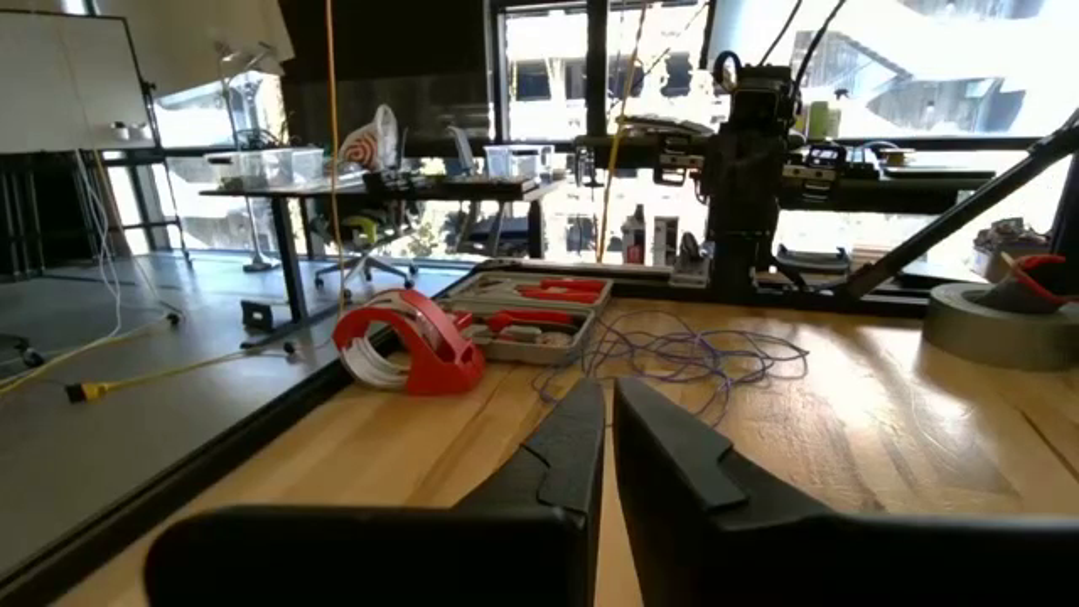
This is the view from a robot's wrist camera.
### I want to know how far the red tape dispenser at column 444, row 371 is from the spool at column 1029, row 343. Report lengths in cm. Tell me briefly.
It's about 57.8 cm.

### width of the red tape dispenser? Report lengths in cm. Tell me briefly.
I'd say 9.1 cm.

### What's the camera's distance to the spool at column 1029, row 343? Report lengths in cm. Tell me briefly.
Close to 53.7 cm.

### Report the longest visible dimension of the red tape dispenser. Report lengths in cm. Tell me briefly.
14.0 cm or so.

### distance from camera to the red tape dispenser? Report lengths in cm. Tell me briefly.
It's about 50.7 cm away.

